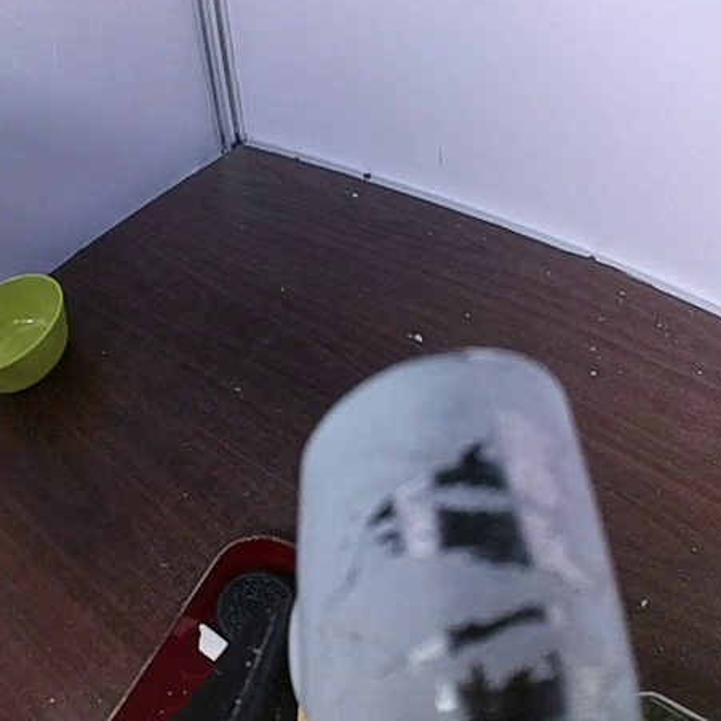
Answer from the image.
Q: Give me the in-plane correction for aiming the gripper at the dark red tray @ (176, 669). Roughly is fine. Answer in a sentence.
A: To line the gripper up with the dark red tray, it should move 0.11 m to the left and 0.18 m down.
Q: Moving forward 0.07 m along where it's aimed, does the hand stay short of the dark red tray?
A: Yep
